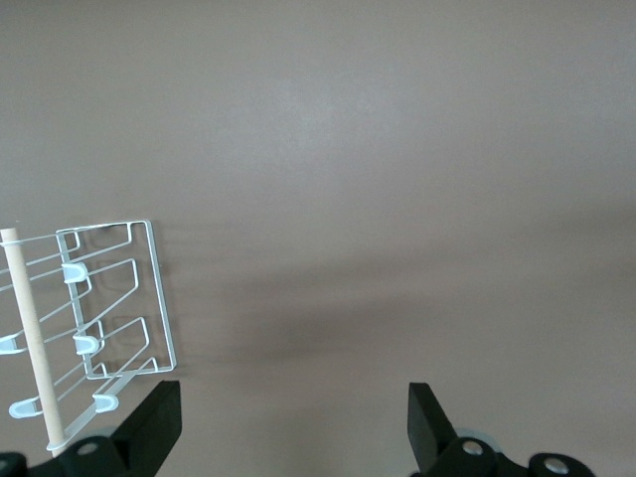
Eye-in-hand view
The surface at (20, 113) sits 52.2 cm from the camera.
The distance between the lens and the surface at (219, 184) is 53.7 cm.
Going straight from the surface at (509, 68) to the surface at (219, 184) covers 42.2 cm.
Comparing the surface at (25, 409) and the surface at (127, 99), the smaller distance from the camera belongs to the surface at (25, 409).
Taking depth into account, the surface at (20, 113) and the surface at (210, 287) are 35.0 cm apart.
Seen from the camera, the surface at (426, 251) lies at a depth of 55.1 cm.
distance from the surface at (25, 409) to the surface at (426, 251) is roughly 52.6 cm
